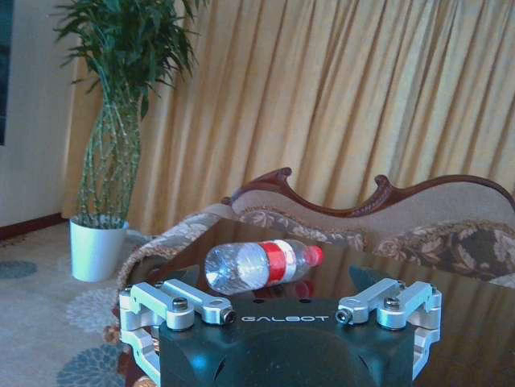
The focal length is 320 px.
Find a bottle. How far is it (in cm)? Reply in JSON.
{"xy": [238, 268], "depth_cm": 38.7}
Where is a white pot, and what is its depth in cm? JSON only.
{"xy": [95, 246], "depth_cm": 182.4}
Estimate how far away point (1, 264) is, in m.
1.854
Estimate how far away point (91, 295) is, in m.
1.740
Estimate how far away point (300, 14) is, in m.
2.256
